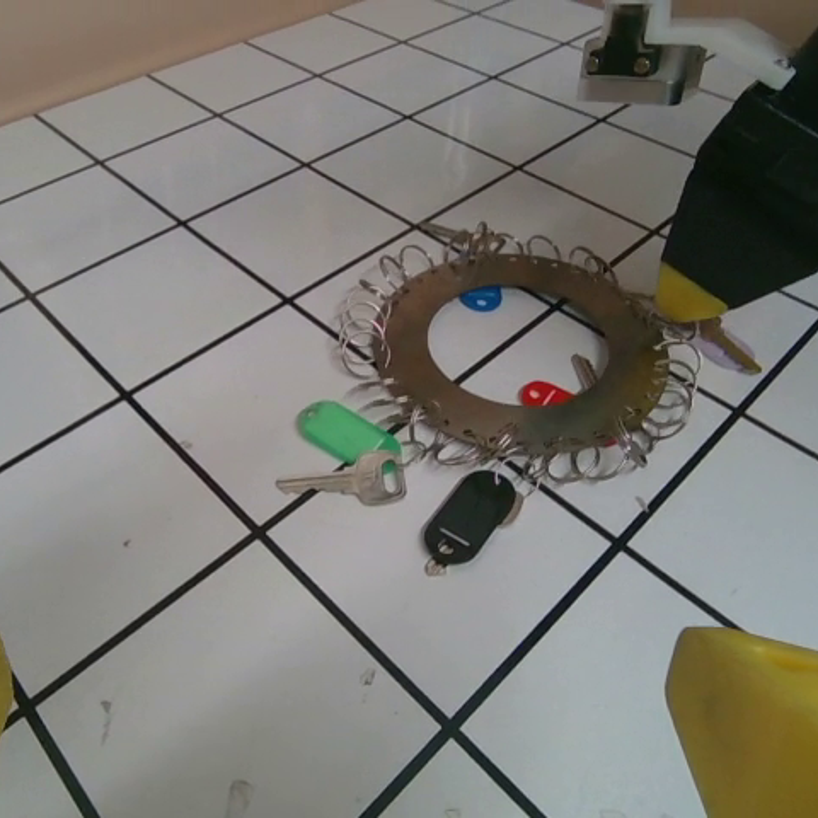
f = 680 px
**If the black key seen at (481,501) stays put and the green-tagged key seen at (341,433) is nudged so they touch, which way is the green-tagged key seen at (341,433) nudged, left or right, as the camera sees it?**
right

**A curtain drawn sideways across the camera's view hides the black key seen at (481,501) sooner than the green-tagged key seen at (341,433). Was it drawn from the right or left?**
right

